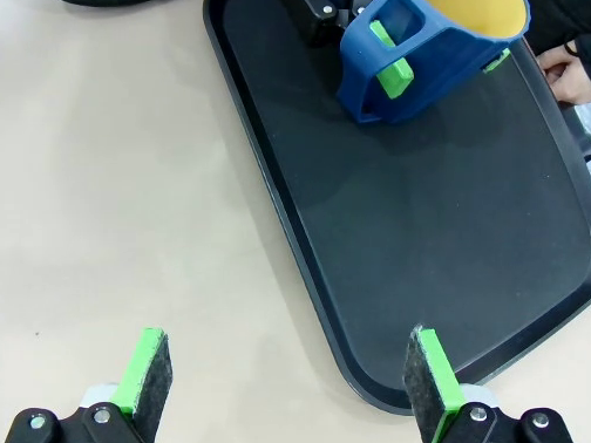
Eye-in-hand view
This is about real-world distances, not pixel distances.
Query: distance between the point at (368, 164) and the point at (248, 7)?
Result: Approx. 14.7 cm.
Query: How far from the point at (232, 149) is the point at (415, 380)?
Result: Approx. 18.7 cm.
Query: For this photo, is the point at (163, 295) or the point at (415, 380) closer to the camera?
Result: The point at (415, 380).
Query: Camera distance of the point at (328, 293)?
Result: Approx. 25.2 cm.
Query: Could you estimate how far the point at (248, 7) is from the camera?
Result: Approx. 28.4 cm.
Query: How far is it from the point at (163, 295) over to the point at (538, 252)?
Result: Approx. 26.9 cm.
